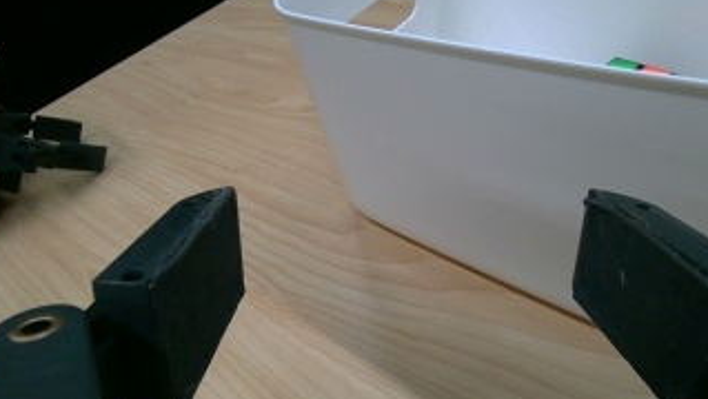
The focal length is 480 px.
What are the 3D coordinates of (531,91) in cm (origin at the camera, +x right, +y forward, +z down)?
(5.9, 15.9, -3.6)

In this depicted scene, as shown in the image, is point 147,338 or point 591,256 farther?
point 591,256

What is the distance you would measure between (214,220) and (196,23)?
668 mm

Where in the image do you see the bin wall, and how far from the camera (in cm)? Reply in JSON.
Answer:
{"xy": [569, 147], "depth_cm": 16.5}

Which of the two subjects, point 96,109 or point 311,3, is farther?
point 96,109

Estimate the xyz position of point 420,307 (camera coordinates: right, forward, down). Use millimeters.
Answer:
(37, 268, 60)

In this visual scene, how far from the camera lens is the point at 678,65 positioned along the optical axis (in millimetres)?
287

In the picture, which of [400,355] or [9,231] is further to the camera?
[9,231]

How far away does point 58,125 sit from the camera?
19.04 inches

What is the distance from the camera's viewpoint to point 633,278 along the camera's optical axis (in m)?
0.081

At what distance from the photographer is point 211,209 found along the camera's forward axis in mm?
89

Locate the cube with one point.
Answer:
(640,67)

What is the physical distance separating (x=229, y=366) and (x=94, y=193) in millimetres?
242

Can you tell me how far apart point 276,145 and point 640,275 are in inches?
14.22

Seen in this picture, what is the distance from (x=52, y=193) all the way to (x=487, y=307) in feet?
1.293

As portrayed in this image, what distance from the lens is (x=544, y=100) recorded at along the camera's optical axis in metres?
0.158

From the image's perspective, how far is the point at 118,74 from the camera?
60.7 centimetres

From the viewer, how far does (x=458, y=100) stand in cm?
18.4

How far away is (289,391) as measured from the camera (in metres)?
0.249
